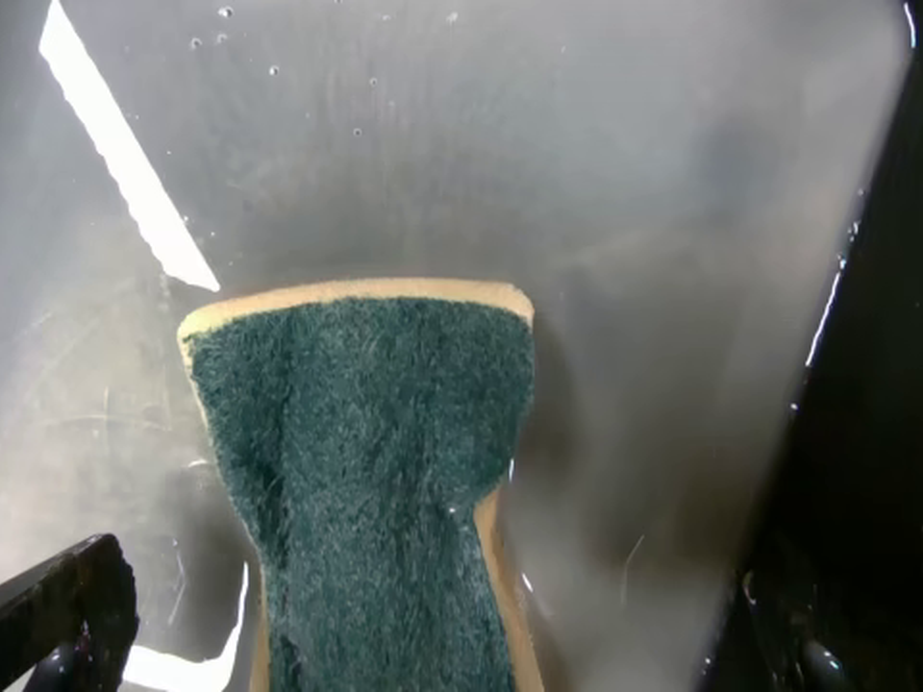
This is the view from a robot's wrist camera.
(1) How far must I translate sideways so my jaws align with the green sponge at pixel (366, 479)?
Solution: Left: 1.0 cm
